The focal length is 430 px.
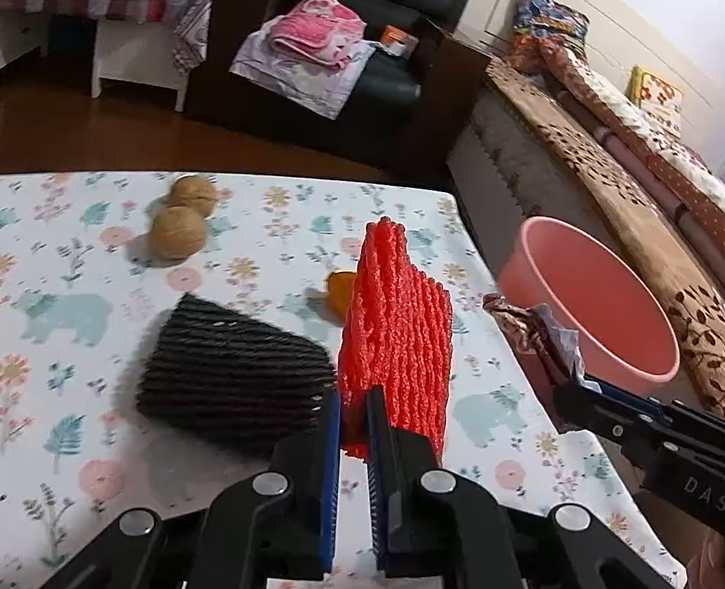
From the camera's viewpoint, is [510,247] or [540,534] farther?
[510,247]

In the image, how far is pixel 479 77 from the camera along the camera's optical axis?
1240 millimetres

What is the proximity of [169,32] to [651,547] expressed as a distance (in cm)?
160.4

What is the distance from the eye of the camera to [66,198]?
257mm

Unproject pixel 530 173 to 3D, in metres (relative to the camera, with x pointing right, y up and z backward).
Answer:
(0.420, 0.301, -0.994)

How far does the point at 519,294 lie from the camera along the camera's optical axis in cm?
35.8

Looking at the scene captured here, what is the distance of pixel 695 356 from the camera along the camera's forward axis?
48.4 centimetres

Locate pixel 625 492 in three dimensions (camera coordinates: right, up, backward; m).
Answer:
(0.195, -0.146, -0.251)

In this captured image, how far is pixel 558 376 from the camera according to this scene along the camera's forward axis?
17.4 centimetres

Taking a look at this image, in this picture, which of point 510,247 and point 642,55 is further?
point 642,55

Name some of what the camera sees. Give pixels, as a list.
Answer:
- crumpled wrapper [526,319]
- red net [397,328]
- small orange scrap [341,289]

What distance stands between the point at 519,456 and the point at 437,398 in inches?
5.88

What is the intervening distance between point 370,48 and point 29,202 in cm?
132.1

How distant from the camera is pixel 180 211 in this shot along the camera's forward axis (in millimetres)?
253

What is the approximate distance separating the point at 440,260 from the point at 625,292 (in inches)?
10.37

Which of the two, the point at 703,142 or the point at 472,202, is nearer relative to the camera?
the point at 472,202

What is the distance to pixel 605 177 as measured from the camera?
825mm

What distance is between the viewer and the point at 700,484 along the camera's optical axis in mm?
102
